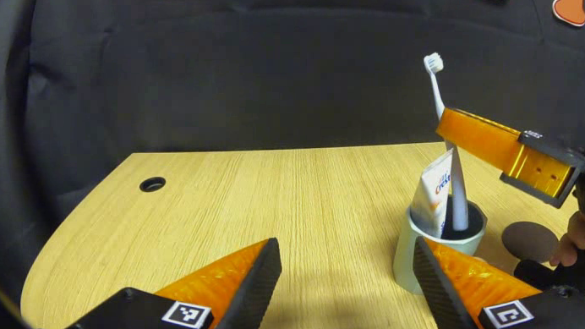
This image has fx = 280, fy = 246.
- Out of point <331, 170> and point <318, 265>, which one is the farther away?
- Point <331, 170>
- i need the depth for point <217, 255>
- 341 millimeters
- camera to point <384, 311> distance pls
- 245 millimeters
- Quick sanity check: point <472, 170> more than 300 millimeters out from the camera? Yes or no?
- Yes
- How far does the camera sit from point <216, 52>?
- 471 millimeters
